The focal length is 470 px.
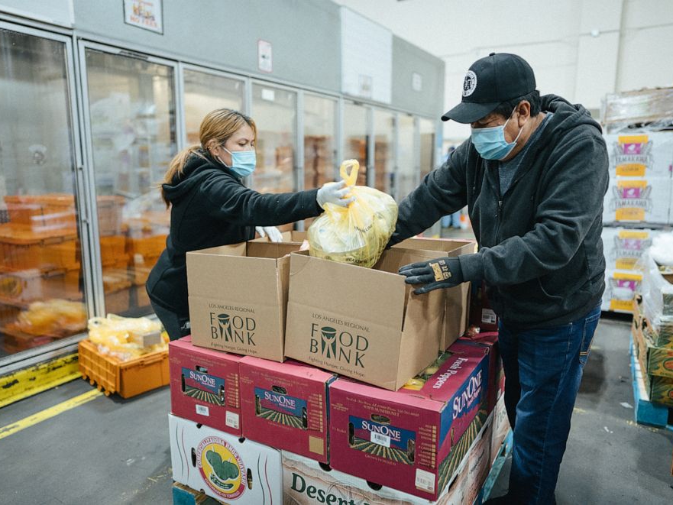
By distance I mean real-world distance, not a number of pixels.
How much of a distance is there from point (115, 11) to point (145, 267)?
2.03m

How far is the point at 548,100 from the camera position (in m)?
1.59

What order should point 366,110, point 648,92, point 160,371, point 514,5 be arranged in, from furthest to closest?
point 514,5 > point 366,110 > point 648,92 > point 160,371

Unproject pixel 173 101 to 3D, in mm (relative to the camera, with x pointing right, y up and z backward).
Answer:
(-1358, 1256, -3883)

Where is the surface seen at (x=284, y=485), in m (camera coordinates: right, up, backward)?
(-0.17, -0.77, -1.54)

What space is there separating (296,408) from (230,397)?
0.28 metres

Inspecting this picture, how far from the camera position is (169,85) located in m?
3.90

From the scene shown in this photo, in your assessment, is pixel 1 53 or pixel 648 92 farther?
pixel 648 92

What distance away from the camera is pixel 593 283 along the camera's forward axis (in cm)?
158

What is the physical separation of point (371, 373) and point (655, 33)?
33.5 ft

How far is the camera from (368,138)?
6.56 m

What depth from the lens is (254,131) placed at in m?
2.06

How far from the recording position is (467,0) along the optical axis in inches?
406

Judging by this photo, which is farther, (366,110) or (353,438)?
(366,110)

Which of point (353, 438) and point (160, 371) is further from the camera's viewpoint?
point (160, 371)

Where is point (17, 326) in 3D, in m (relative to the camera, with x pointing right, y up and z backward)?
(-2.25, -0.52, -3.28)

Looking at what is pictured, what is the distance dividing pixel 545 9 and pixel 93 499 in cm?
1105

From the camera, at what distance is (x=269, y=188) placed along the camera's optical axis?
17.3ft

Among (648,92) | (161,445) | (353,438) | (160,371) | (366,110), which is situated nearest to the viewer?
(353,438)

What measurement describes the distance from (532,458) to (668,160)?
3.66 metres

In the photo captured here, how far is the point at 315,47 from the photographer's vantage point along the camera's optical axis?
17.3ft

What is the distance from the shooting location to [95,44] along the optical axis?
3196 mm

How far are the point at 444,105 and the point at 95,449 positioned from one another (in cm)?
952
